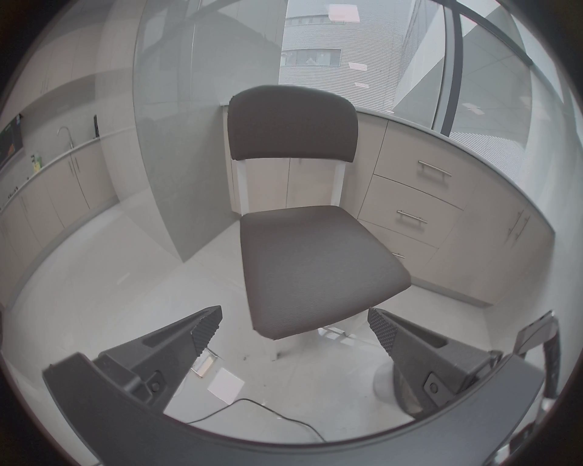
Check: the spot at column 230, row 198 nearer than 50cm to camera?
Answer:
nope
